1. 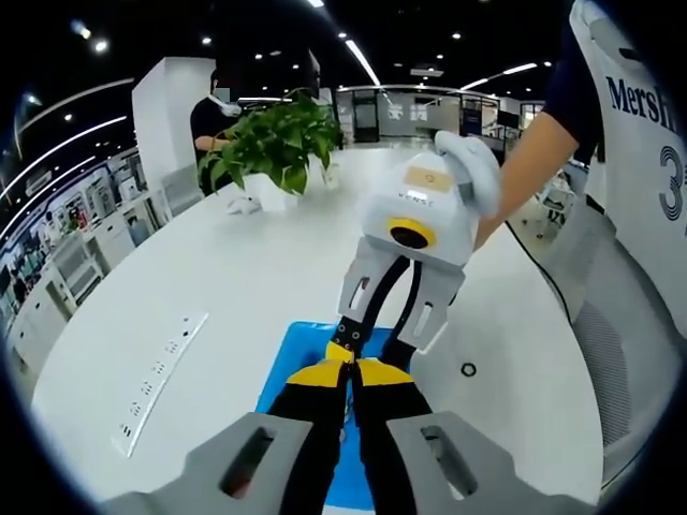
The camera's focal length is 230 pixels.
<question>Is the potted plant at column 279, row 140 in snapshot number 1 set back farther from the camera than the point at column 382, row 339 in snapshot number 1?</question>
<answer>yes</answer>
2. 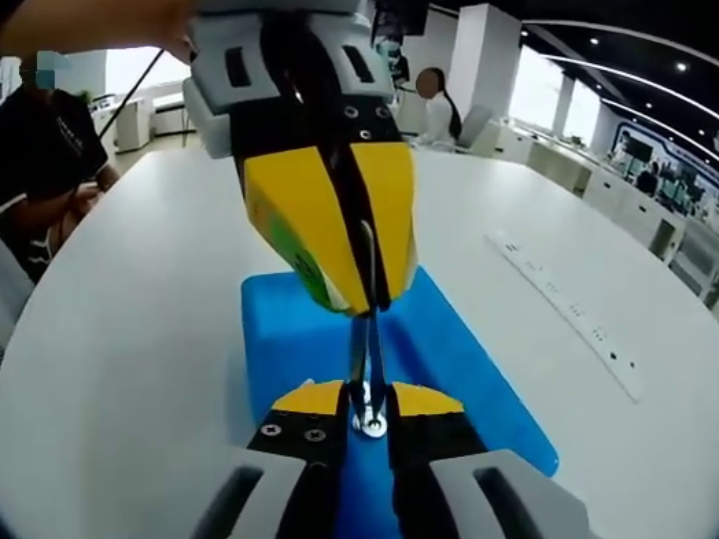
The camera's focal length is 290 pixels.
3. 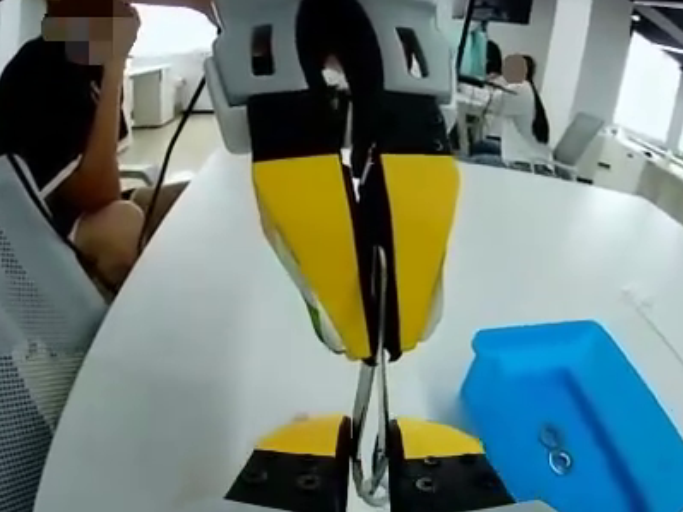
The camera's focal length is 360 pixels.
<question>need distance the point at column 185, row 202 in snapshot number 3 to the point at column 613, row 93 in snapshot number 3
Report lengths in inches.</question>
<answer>184.9 in</answer>
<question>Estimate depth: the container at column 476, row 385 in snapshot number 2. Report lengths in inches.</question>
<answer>5.8 in</answer>
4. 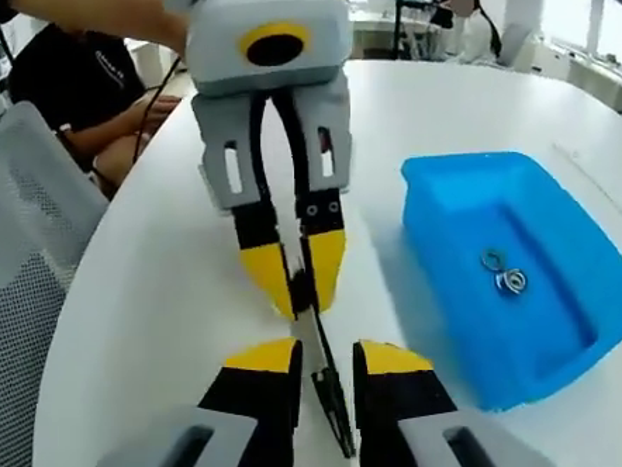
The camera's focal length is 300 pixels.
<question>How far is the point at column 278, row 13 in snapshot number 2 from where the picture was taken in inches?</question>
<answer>3.3 in</answer>
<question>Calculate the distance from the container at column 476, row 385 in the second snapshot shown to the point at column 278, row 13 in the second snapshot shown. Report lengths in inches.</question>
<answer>8.4 in</answer>
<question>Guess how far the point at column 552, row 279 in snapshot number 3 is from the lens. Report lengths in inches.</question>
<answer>14.7 in</answer>
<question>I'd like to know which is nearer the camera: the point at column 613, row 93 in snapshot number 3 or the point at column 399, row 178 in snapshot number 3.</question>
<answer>the point at column 399, row 178 in snapshot number 3</answer>
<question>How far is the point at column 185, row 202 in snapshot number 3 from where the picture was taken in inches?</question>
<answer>17.3 in</answer>
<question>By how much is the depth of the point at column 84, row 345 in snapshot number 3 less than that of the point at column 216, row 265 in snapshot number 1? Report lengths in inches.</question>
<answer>7.1 in</answer>
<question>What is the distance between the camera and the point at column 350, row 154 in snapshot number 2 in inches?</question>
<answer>3.2 in</answer>
